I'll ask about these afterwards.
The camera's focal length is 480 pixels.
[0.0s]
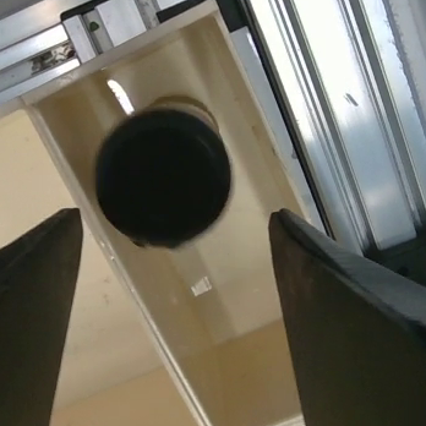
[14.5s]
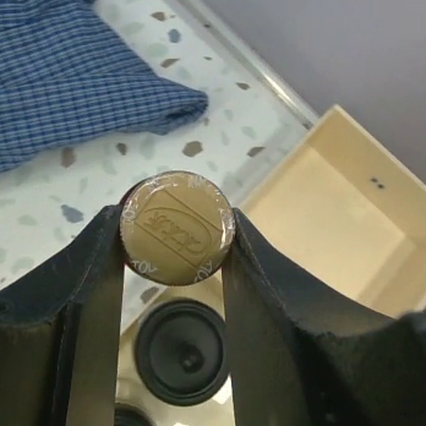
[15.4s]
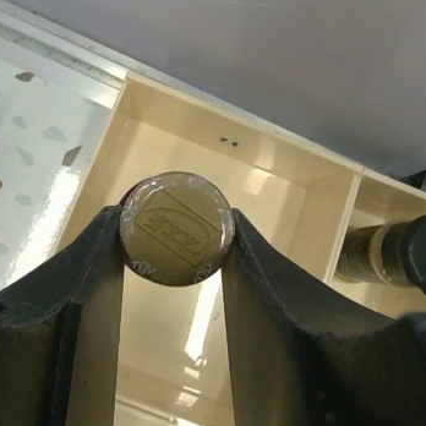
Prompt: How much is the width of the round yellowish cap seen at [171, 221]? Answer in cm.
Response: 2.9

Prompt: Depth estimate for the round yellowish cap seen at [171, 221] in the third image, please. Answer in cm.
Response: 12.2

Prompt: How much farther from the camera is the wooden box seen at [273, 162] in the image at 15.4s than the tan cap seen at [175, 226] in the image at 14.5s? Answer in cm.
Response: 20.1

